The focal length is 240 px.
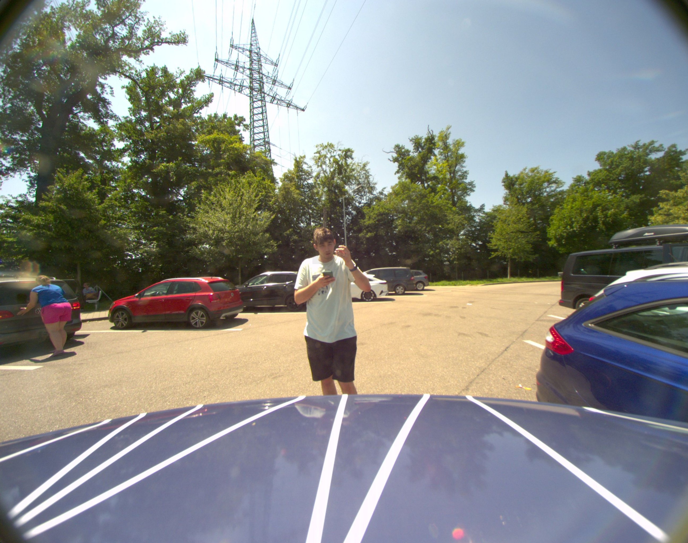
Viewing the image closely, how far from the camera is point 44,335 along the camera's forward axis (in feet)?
15.7

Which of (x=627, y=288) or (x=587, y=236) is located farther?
(x=587, y=236)

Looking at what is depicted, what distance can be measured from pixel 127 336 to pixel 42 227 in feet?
31.8

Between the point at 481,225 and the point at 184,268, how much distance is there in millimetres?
37126

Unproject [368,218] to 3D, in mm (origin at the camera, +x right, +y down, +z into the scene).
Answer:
(2568, -6303, 27212)

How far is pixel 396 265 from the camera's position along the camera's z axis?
96.7ft

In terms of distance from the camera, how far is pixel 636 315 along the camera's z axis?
57.5 inches

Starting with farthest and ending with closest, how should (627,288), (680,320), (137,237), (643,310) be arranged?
(137,237) > (627,288) > (643,310) > (680,320)

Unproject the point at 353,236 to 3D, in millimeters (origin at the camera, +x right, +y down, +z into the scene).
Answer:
(1012, -4949, 31884)

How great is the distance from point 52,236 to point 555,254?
5436 cm

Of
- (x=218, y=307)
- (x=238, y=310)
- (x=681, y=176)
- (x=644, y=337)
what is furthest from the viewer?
(x=681, y=176)

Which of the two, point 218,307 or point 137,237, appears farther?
point 137,237

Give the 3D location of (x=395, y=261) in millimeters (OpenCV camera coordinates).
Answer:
(5992, -1541, 28824)

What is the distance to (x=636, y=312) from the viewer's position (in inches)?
57.7

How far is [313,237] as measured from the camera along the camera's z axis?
82.8 feet

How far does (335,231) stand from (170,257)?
1680 centimetres

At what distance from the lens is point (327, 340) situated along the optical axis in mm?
2001

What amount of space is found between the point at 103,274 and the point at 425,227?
2830 centimetres

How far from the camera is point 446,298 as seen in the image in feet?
43.3

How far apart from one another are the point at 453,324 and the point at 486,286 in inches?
639

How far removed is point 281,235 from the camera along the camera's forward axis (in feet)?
76.0

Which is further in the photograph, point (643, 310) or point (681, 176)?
point (681, 176)

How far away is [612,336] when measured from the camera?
59.9 inches
